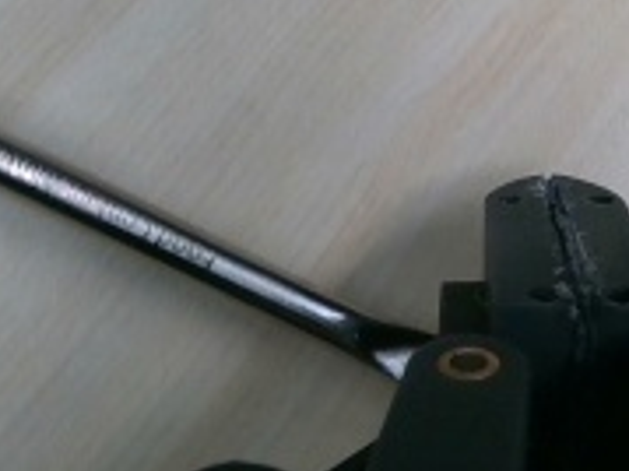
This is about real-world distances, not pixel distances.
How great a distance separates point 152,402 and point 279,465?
0.064 feet

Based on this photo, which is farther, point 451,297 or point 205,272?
point 205,272

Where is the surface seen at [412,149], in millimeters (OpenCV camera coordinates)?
(15, -13, 117)

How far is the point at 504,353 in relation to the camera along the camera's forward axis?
2.75 inches

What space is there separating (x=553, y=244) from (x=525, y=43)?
4.8cm

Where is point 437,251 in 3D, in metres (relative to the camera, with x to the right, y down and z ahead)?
(0.019, 0.002, 0.115)

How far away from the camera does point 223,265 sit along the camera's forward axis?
114 mm

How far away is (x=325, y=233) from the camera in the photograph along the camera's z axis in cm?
11.6

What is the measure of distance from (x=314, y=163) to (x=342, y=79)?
0.014 metres

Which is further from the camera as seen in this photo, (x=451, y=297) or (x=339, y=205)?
(x=339, y=205)

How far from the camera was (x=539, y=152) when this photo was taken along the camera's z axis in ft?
0.382

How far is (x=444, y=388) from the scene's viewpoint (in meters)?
0.067

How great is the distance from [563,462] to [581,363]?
0.011 metres

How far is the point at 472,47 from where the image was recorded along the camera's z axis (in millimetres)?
119

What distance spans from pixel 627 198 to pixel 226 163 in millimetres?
62

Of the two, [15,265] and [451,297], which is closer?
[451,297]

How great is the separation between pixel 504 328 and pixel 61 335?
6.6 centimetres

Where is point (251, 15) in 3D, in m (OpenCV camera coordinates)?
(-0.009, -0.034, 0.120)

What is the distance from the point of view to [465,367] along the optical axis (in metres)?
0.071

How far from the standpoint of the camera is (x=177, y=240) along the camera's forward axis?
0.115 m

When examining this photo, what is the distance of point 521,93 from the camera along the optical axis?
11.8 cm
